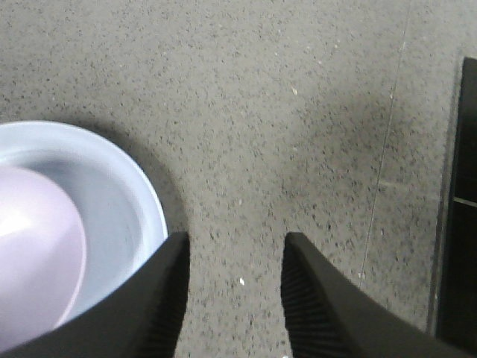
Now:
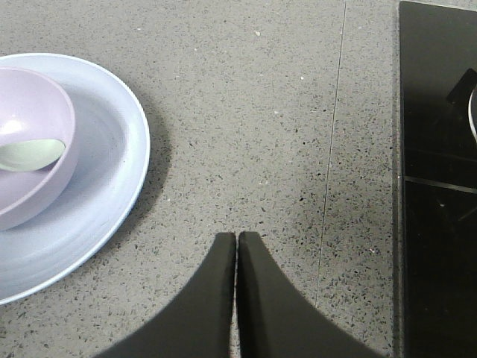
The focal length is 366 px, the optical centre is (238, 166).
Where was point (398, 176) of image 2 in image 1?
[436, 300]
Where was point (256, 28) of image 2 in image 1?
[292, 82]
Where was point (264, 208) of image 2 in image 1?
hidden
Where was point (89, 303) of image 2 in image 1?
out of view
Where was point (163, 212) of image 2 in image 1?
hidden
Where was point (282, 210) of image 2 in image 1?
hidden
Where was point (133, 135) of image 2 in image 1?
[150, 233]
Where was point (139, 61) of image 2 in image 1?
[159, 121]
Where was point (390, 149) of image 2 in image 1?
[432, 263]
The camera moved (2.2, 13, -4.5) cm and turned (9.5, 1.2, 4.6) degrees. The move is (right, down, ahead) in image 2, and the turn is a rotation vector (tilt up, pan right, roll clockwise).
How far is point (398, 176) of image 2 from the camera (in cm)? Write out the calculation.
Same point in image 1: (436, 300)
Lens distortion: small
Without the rotation = (436, 300) rotated by (-9.5, -1.2, -4.6) degrees = (454, 354)
Parallax in y = 354 - 176 = 178 px
Pixels from centre = 354 - 166 = 188 px
Depth = (focal length * move down - pixels from centre * move ahead) / parallax = (366 * 13 - 188 * (-4.5)) / 178 = (4758 - (-846)) / 178 = 5604 / 178 = 31.5 cm
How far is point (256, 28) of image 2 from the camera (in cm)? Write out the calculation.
Same point in image 1: (292, 82)
Lens distortion: small
Without the rotation = (292, 82) rotated by (-9.5, -1.2, -4.6) degrees = (279, 141)
Parallax in y = 141 - 28 = 113 px
Pixels from centre = 141 - 166 = -25 px
Depth = (focal length * move down - pixels from centre * move ahead) / parallax = (366 * 13 - (-25) * (-4.5)) / 113 = (4758 - 112.5) / 113 = 4645.5 / 113 = 41.1 cm
